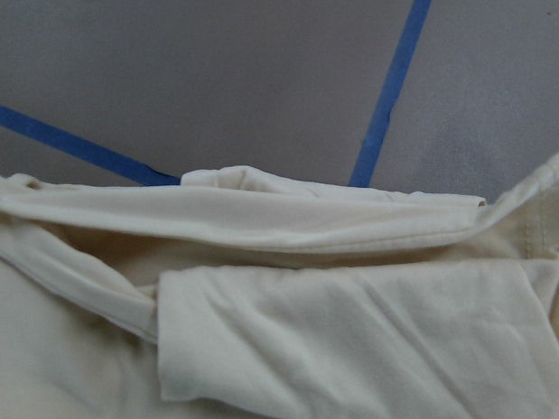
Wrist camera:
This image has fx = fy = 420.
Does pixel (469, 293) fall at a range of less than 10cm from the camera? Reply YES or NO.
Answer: NO
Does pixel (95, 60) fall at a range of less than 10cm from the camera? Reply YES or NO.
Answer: NO
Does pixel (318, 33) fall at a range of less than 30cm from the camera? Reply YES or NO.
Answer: YES
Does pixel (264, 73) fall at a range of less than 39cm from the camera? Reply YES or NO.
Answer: YES
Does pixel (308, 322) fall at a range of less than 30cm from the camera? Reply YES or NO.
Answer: YES
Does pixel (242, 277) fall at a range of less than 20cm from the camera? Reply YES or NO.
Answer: YES
